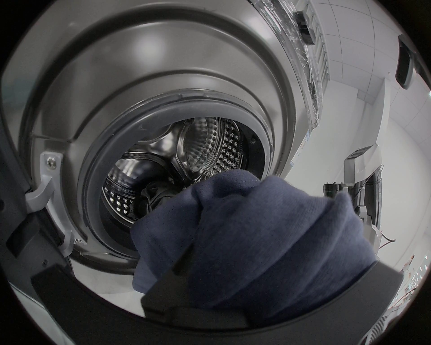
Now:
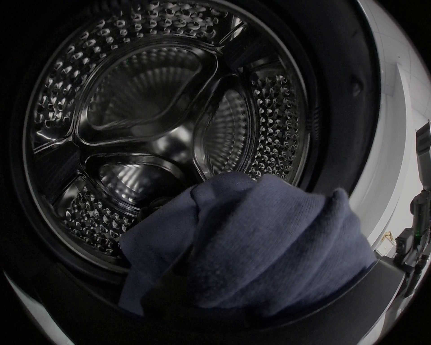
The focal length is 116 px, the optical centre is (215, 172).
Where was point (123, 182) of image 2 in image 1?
[123, 172]
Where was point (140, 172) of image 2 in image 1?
[136, 164]
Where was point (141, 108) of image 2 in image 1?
hidden
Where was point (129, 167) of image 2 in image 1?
[127, 160]
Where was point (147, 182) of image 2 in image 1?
[140, 171]
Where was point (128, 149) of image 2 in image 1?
[130, 148]
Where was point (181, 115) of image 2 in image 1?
[169, 126]
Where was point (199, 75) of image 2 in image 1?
hidden
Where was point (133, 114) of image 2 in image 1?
hidden
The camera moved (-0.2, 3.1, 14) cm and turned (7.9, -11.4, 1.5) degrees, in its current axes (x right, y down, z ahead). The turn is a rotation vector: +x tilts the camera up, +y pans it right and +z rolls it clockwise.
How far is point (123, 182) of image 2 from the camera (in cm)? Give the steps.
Match in image 1: (123, 172)
Lens distortion: too large to triangulate
Depth: about 25.9 cm
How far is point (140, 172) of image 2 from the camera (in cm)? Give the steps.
Match in image 1: (136, 164)
Lens distortion: too large to triangulate
Depth: about 26.7 cm
